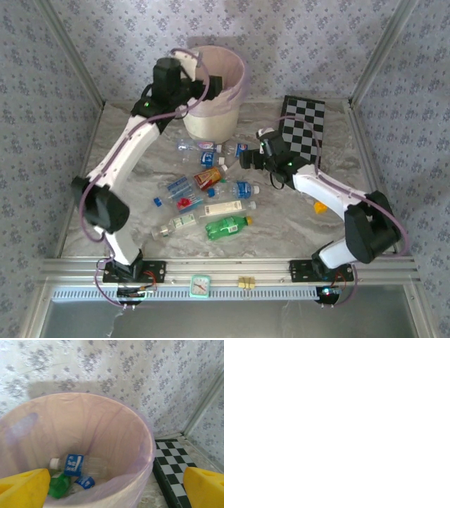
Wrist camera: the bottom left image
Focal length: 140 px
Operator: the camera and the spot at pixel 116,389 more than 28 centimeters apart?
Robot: Yes.
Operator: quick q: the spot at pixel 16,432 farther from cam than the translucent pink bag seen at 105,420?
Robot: No.
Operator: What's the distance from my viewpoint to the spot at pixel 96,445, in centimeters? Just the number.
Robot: 43
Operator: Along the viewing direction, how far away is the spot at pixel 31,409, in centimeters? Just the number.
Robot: 28
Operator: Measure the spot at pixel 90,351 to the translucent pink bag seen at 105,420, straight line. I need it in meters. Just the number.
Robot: 0.18
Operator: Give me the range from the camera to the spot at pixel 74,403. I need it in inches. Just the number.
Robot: 14
